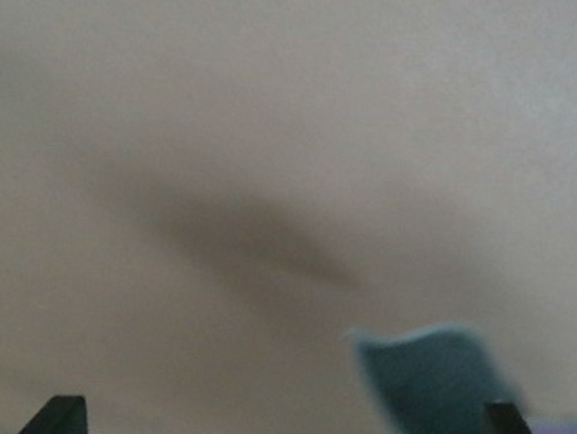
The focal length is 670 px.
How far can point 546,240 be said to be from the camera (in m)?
0.610

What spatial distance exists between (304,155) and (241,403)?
243 mm

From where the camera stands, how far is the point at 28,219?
0.561 meters

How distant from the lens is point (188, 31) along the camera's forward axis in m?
0.524

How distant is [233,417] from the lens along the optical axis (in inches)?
25.15

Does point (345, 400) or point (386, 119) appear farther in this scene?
point (345, 400)

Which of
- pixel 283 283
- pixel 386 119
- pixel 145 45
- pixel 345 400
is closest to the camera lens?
pixel 145 45

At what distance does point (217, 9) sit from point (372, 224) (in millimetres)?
225

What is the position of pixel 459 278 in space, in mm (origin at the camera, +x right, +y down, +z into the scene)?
(159, 56, 615)

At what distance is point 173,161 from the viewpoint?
1.824 feet

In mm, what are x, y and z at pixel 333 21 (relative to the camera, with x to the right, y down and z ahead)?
(36, -158, 531)

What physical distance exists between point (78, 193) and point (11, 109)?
84 mm

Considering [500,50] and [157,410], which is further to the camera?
[157,410]

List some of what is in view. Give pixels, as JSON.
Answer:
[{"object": "towel", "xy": [433, 393]}]

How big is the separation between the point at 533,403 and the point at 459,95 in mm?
328

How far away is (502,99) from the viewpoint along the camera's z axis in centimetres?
56.4

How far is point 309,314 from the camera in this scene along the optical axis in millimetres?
612

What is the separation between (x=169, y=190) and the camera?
0.564 m
